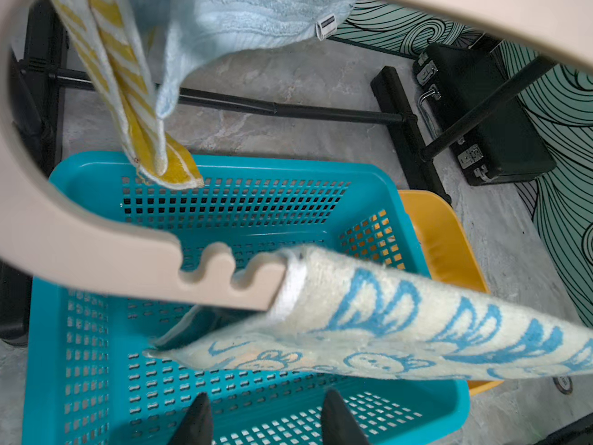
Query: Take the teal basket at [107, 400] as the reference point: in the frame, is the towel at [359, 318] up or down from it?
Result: up
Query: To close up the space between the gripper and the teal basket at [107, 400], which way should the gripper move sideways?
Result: left
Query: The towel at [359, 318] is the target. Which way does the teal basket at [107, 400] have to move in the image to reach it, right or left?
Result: right
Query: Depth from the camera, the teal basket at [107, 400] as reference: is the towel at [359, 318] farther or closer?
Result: closer
